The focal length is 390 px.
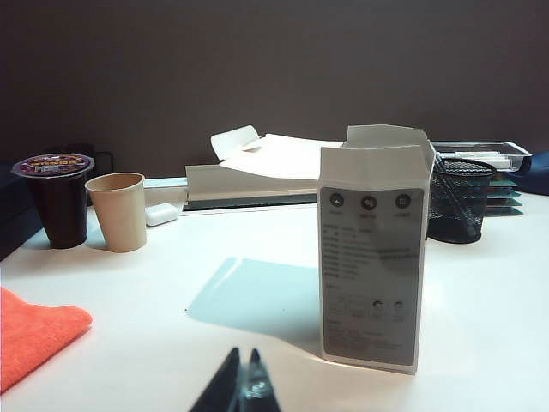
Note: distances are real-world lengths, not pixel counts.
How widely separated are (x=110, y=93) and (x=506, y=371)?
2.307 ft

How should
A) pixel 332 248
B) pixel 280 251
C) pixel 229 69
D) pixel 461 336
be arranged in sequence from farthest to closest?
1. pixel 229 69
2. pixel 280 251
3. pixel 461 336
4. pixel 332 248

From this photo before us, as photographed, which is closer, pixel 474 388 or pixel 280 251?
pixel 474 388

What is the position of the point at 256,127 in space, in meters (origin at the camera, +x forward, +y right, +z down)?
(0.747, -0.048, -0.153)

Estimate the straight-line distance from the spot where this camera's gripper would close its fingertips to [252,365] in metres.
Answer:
0.264

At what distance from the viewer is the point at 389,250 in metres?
0.283

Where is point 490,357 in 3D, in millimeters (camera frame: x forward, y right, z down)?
(341, 181, 131)

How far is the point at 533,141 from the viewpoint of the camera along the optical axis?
2.688 ft

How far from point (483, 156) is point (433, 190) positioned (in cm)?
20.1

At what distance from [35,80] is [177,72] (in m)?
0.241

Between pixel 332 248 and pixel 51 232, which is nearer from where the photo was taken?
pixel 332 248

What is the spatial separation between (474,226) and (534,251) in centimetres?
7.7

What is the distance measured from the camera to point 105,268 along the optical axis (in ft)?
1.631

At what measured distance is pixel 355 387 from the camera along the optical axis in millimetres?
314

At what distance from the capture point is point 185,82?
70.2 cm

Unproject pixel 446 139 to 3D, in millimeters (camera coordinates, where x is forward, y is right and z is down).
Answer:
(797, 335, -138)

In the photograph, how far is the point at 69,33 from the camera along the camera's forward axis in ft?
2.141

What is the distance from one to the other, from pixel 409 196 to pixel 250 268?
268 millimetres

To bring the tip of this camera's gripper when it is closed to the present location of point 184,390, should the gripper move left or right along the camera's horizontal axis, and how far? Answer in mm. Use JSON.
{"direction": "left", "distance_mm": 70}

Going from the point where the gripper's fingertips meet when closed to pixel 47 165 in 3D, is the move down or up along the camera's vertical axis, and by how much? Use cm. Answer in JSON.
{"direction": "up", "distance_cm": 9.3}

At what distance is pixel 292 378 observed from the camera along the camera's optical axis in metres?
0.326

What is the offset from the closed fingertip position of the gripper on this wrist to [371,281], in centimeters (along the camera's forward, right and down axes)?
(20.1, 7.8, 1.8)

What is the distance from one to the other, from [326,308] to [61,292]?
31.7 centimetres

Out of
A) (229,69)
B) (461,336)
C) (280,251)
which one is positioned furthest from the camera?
(229,69)

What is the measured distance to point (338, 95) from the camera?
2.424ft

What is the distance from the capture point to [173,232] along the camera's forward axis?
0.593 metres

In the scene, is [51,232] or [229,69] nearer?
[51,232]
